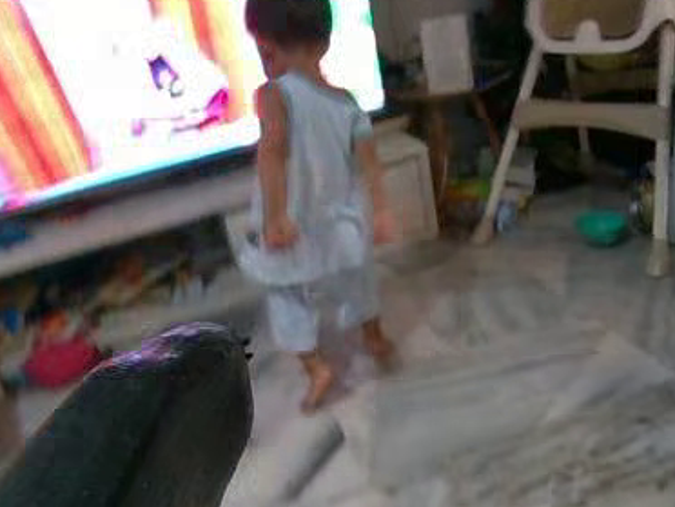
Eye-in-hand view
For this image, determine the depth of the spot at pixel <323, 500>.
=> about 127.1cm
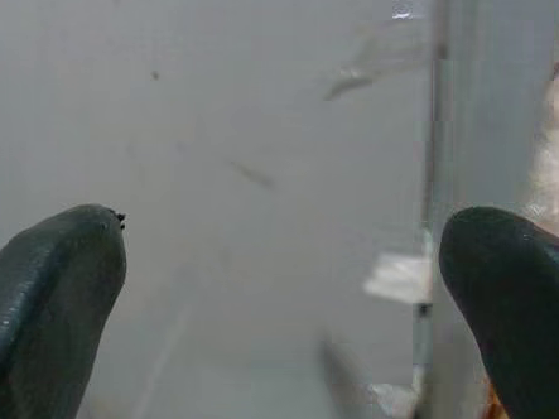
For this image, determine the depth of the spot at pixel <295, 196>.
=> about 28.9cm
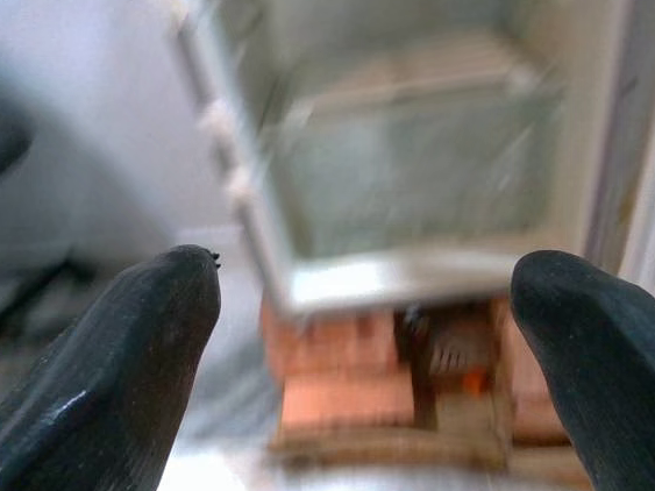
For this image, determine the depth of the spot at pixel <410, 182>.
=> about 65.3cm
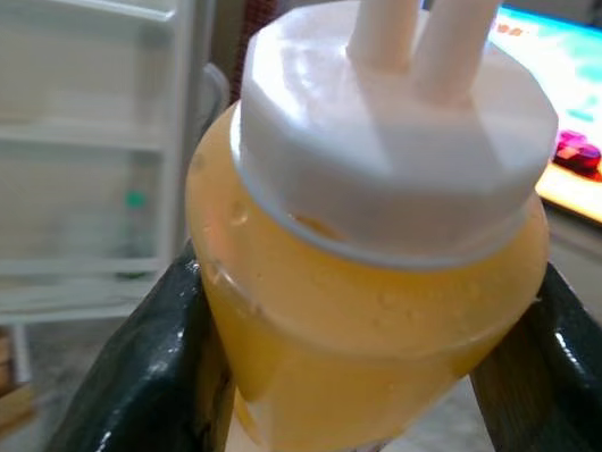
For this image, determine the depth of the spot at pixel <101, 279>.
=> about 88.9cm
